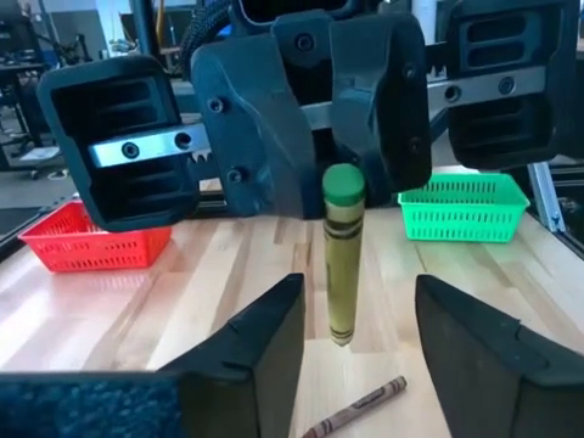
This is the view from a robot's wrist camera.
Q: the green crayon at (342, 253) further from lens than the spot at (561, 220)
(yes/no)
A: no
Q: Tell me the distance from the viewpoint to the spot at (414, 85). Report lengths in inches.
A: 4.8in
Q: Please tell me the depth of the spot at (574, 55) as seen from the camera. Report lengths in inches.
A: 5.1in
